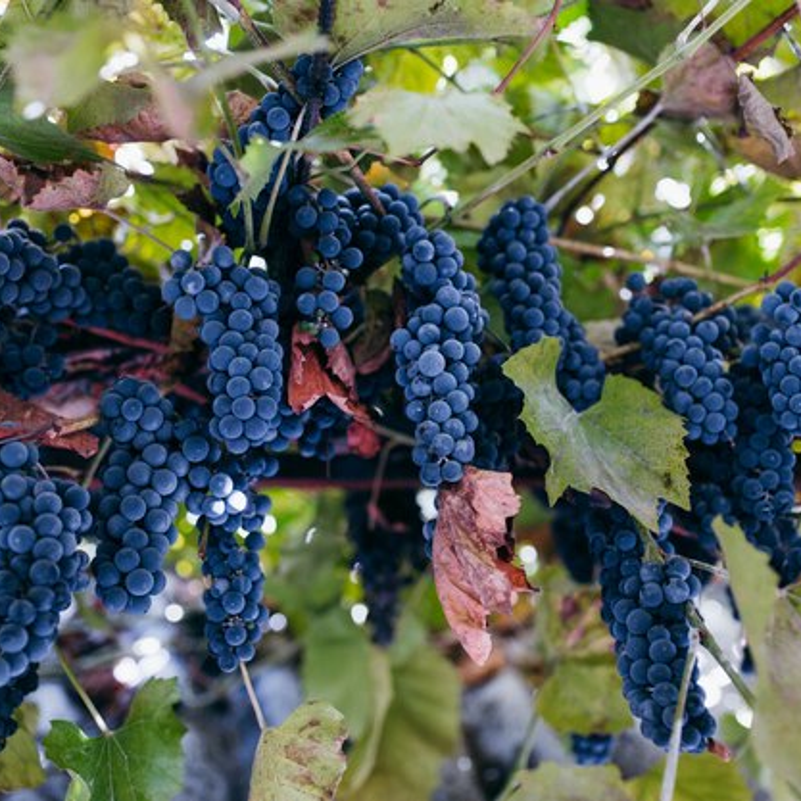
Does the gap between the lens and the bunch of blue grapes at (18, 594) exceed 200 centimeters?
no

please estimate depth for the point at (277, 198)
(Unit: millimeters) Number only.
783

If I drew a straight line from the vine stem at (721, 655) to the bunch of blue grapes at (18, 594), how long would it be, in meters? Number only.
0.350

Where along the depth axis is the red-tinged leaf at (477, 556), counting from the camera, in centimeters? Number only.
75.3

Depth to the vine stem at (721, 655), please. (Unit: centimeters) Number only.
76.6

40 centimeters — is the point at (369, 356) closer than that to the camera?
no

